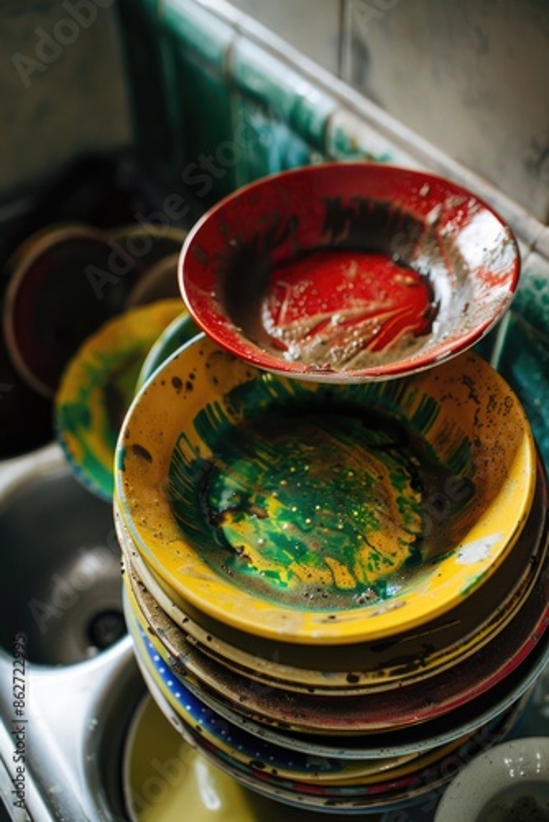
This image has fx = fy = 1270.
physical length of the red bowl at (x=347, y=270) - 20 cm
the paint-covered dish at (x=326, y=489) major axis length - 23 cm
